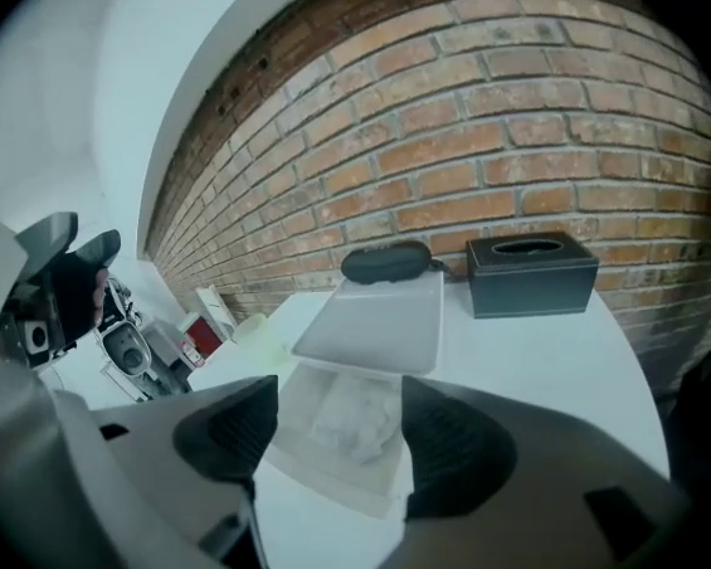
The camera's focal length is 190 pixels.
| the black oval case near (386, 259) observed depth | 30.3 cm. |
| range to the white crumpled wad near (355, 423) | 19.1 cm. |
| the spot at pixel (267, 228) distance from viewpoint | 53.2 cm. |
| the spot at pixel (246, 252) camera range | 63.7 cm. |
| Distance (the black oval case near (386, 259), the white crumpled wad near (355, 423)) | 23.4 cm. |
| farther from camera (the spot at pixel (204, 160) vs the spot at pixel (207, 345)) | The spot at pixel (207, 345). |
| the spot at pixel (404, 258) depth (from camera) | 29.2 cm. |
| far object the spot at pixel (267, 389) vs the spot at pixel (402, 456) | The spot at pixel (402, 456). |
